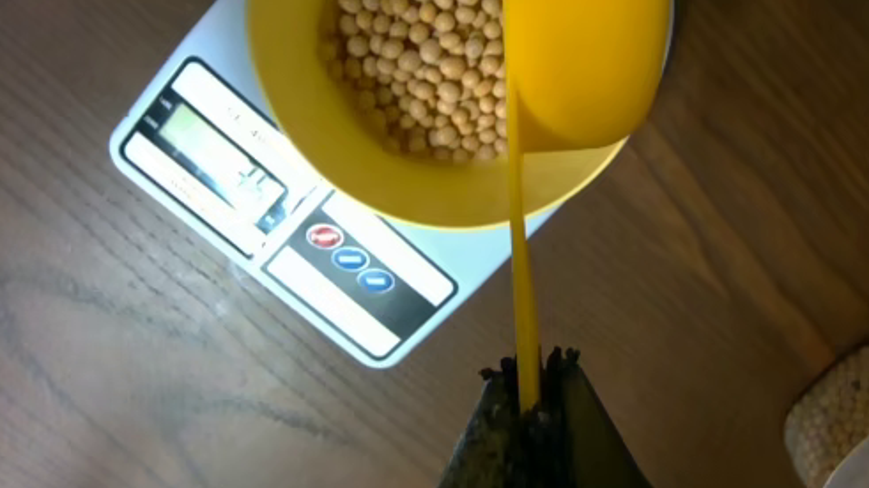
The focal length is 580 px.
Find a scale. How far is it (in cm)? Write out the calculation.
Location: (376, 276)
Edges: (171, 57), (439, 324)
Apparent span = √((439 − 171)² + (324 − 57)²) = 378 px
True span ≈ 15.1 cm
Depth = focal length × true span ÷ apparent span = 580 × 15.1 ÷ 378 = 23.2 cm
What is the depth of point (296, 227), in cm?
24.0
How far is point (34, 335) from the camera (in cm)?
26.1
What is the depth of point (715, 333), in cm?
28.9
